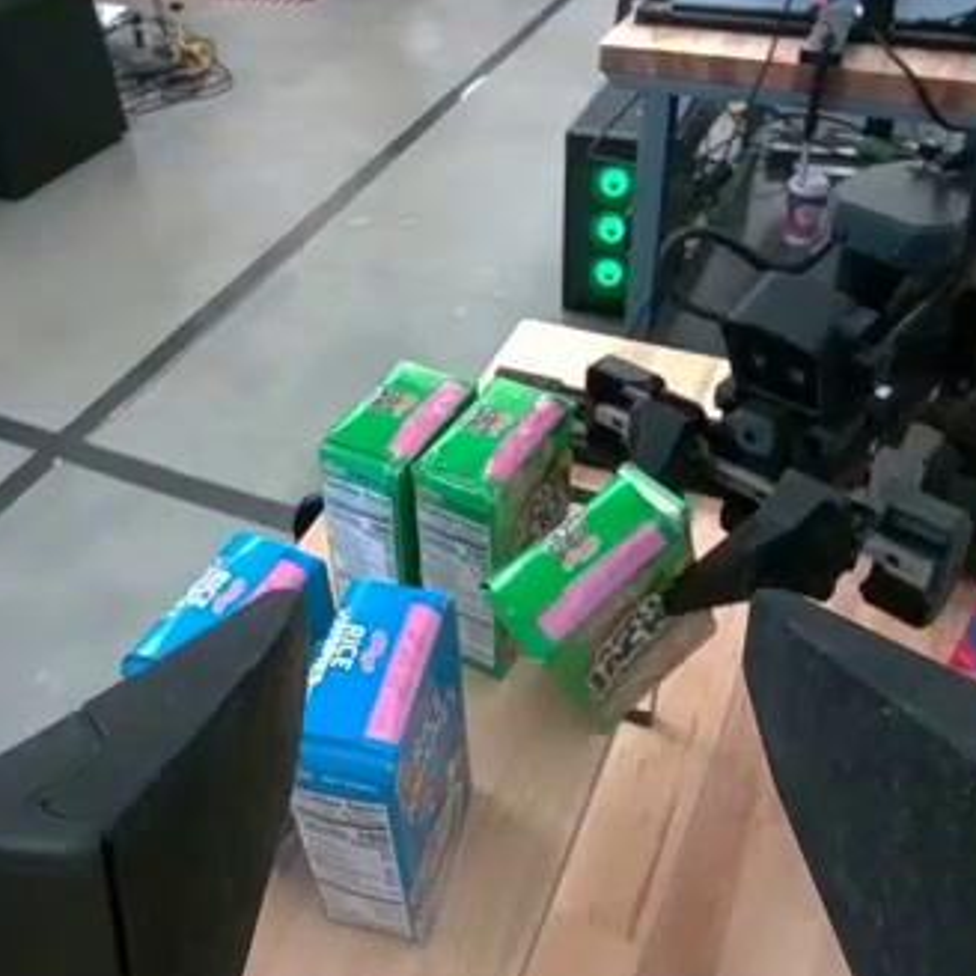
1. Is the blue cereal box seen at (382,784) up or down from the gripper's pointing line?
Down
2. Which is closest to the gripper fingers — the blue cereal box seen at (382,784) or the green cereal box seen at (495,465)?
The blue cereal box
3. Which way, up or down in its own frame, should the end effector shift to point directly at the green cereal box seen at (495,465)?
Down
